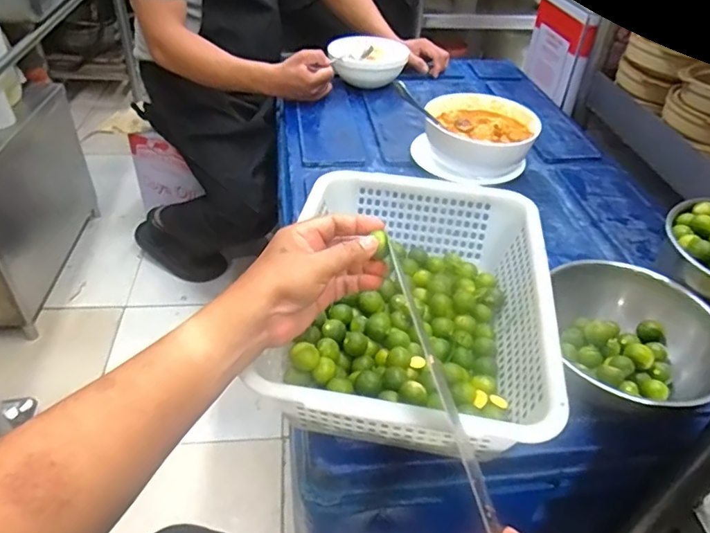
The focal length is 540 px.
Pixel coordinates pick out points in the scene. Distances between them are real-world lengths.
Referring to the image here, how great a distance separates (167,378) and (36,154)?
3.626 ft

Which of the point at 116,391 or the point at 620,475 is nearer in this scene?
the point at 116,391

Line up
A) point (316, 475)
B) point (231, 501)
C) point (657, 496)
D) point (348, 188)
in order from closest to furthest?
1. point (316, 475)
2. point (657, 496)
3. point (348, 188)
4. point (231, 501)

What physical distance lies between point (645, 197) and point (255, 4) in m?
0.870

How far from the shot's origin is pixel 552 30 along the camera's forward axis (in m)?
1.169

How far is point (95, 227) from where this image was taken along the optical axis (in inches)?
63.74

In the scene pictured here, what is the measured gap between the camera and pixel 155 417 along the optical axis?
355 millimetres

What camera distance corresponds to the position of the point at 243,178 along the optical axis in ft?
3.772

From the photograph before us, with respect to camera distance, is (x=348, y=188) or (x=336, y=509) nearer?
(x=336, y=509)

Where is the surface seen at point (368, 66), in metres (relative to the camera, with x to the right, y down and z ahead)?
(0.028, -0.404, 1.082)

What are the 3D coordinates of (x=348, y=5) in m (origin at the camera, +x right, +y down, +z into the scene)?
(-0.015, -0.636, 1.303)

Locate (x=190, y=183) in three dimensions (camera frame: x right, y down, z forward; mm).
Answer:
(-428, -217, 1391)

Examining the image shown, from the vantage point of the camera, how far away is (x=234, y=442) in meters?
1.098

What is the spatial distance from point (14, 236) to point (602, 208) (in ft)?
3.919

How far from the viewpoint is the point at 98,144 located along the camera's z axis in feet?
6.163

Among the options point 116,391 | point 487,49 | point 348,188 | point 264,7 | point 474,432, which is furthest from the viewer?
point 487,49

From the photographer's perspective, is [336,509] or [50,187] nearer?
[336,509]

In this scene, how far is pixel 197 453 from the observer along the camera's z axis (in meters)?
1.074

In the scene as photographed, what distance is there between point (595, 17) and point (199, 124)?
833 mm

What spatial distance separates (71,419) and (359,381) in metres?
0.245

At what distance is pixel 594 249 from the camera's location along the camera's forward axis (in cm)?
74.9

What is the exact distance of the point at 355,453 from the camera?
19.44 inches

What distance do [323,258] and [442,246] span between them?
0.307 metres
